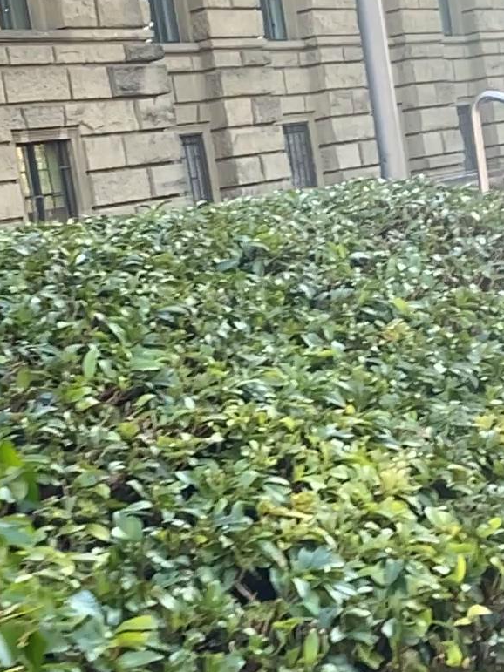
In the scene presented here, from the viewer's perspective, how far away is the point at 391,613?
239cm

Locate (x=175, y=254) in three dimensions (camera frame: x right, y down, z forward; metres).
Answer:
(-0.20, -0.22, 3.63)

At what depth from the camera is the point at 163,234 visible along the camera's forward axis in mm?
3836

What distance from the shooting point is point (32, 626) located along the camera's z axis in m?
1.78

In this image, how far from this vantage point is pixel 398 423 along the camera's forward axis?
3035mm

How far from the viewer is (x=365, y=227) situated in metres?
4.30

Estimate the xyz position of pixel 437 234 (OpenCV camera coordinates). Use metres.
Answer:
(0.59, -0.32, 4.40)

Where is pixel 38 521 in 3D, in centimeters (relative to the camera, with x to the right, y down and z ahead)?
(-37, 32, 240)

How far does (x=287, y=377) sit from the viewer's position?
3.04 metres

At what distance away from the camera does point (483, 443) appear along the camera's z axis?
122 inches

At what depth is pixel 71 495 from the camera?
242 cm

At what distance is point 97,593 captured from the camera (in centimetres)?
216
